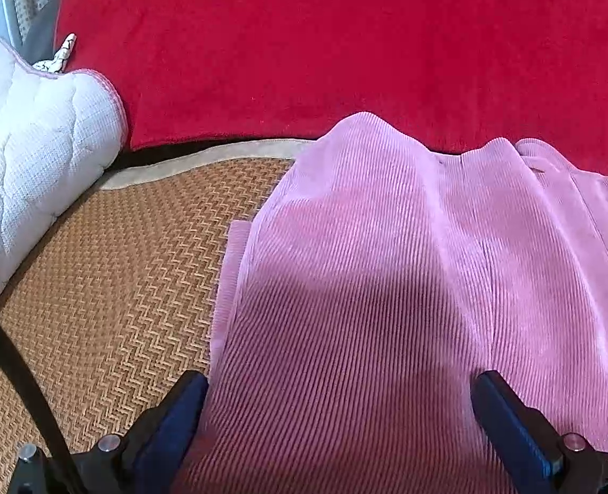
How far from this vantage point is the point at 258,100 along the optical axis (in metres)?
0.312

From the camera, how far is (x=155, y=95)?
0.322m

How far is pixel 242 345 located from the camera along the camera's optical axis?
11.7 cm

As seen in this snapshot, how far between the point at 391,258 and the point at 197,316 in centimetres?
10.3

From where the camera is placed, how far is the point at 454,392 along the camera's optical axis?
0.100 meters

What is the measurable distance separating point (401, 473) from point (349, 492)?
0.018 metres

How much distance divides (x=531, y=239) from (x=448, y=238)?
1.84 inches

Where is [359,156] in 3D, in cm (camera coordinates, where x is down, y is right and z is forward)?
(-5.3, 3.1, 18.2)

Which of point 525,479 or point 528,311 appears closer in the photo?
point 525,479

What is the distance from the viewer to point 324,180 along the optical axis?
0.173 m

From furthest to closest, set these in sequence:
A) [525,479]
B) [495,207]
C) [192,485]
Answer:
1. [495,207]
2. [192,485]
3. [525,479]

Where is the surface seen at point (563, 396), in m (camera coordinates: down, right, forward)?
(0.057, 0.103, 0.090)

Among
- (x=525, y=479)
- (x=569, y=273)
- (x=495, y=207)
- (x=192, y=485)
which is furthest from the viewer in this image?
(x=495, y=207)

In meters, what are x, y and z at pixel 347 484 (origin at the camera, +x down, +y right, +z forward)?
(0.074, 0.012, 0.082)

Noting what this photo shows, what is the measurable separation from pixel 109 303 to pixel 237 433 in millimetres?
138

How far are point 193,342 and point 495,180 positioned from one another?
0.636 feet

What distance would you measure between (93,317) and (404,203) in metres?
0.198

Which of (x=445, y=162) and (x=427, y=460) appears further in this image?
(x=445, y=162)

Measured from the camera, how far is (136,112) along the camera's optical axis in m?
0.332

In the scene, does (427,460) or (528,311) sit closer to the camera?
(427,460)

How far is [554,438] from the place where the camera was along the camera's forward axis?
5.5cm

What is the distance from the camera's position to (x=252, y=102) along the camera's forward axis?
1.030ft

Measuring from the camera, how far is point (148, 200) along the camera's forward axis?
0.267 m
